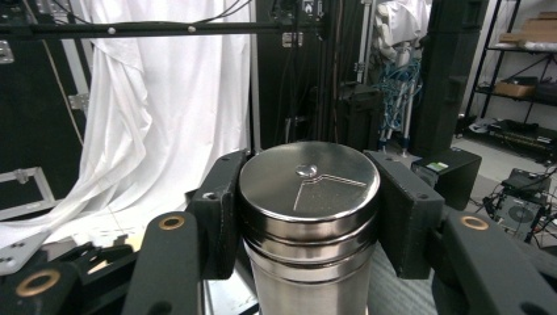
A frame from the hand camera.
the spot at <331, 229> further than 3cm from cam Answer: Yes.
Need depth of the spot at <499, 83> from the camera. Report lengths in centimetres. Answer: About 240.6cm from the camera.
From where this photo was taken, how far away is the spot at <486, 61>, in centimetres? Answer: It's about 263.7cm away.
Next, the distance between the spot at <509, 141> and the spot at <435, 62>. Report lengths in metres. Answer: Roughly 1.063m.
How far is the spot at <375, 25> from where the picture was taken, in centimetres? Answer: Around 238.6cm.
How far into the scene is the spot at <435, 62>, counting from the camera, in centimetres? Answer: Its depth is about 205.8cm.
